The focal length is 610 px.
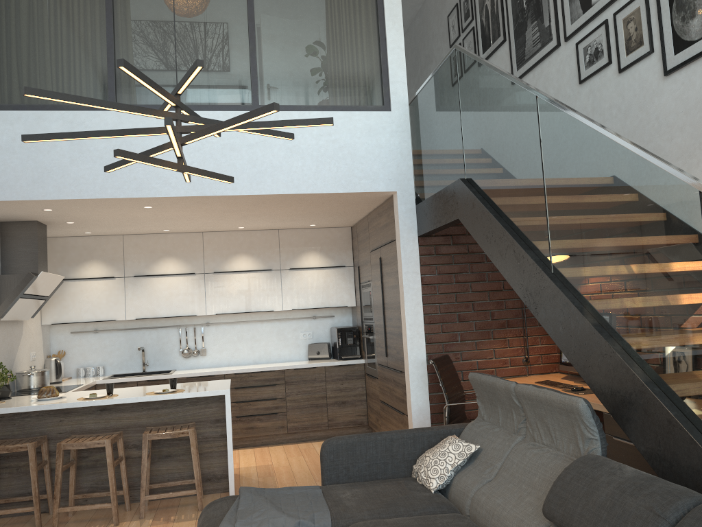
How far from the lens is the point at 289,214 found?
607cm

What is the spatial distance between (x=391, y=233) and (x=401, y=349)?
1032 mm

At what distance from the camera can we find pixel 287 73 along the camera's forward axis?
5161 mm

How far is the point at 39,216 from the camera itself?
535 centimetres

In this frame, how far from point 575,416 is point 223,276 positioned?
4.95 metres

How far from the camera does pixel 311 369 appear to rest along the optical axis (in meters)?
6.74

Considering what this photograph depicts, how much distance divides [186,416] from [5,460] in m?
1.37

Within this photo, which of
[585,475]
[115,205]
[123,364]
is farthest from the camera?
[123,364]

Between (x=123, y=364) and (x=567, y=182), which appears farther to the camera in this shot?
(x=123, y=364)

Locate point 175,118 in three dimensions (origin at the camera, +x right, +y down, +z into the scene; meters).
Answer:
(-0.67, -0.56, 2.34)

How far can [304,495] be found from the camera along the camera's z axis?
3271mm

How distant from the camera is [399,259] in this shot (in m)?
5.23

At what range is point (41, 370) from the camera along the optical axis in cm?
562

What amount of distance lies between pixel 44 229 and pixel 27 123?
1.35m

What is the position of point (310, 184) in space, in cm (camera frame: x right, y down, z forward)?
(-33, -65, 507)

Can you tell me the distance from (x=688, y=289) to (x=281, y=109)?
3.69 metres

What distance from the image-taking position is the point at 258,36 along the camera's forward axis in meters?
5.14

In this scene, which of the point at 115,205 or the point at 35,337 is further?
the point at 35,337

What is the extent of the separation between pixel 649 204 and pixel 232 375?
5.07 meters

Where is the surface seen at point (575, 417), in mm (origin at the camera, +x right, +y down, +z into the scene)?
(970, 665, 2628)

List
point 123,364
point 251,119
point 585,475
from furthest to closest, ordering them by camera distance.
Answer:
point 123,364 → point 585,475 → point 251,119

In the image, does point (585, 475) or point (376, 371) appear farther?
point (376, 371)

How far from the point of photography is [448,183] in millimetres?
4532
